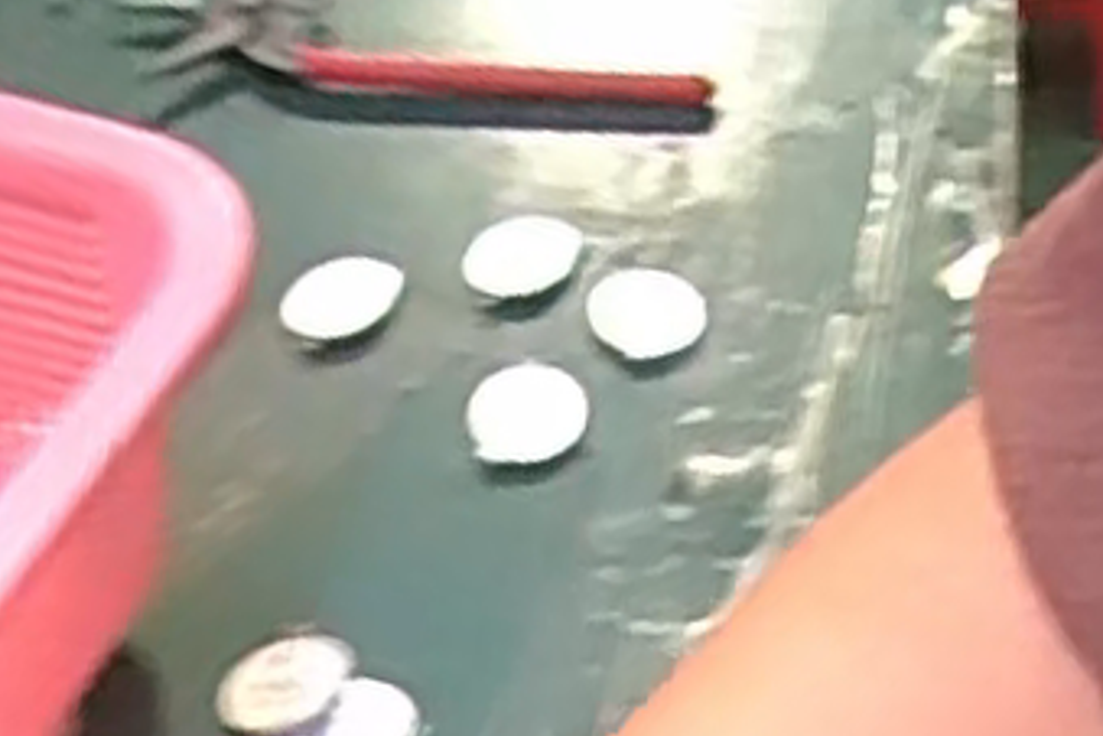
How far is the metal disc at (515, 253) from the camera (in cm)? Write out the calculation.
Edge pixels: (460, 263), (584, 247)
Actual size ≈ 2.8 cm
Apparent size = √((584 - 460)² + (263 - 247)²) = 125 px
Focal length ≈ 2130 px
Depth = focal length × actual size / apparent size = 2130 × 2.8 / 125 = 47.7 cm
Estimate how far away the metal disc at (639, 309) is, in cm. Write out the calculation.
Edge pixels: (584, 314), (708, 314)
Actual size ≈ 2.7 cm
Apparent size = 708 - 584 = 124 px
Depth = focal length × actual size / apparent size = 2130 × 2.7 / 124 = 46.4 cm
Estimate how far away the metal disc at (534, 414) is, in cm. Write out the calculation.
Edge pixels: (465, 414), (590, 414)
Actual size ≈ 2.6 cm
Apparent size = 590 - 465 = 125 px
Depth = focal length × actual size / apparent size = 2130 × 2.6 / 125 = 44.3 cm
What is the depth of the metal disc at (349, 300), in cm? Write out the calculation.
Edge pixels: (277, 313), (405, 284)
Actual size ≈ 2.9 cm
Apparent size = √((405 - 277)² + (313 - 284)²) = 131 px
Depth = focal length × actual size / apparent size = 2130 × 2.9 / 131 = 47.2 cm
